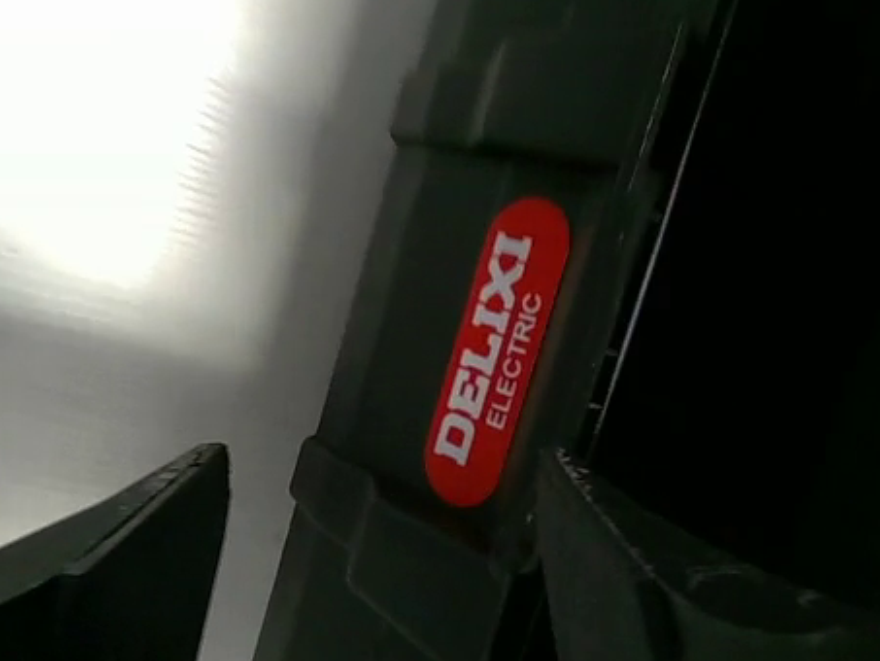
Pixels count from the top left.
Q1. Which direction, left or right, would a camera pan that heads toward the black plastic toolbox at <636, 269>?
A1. right

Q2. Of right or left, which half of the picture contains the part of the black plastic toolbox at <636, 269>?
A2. right

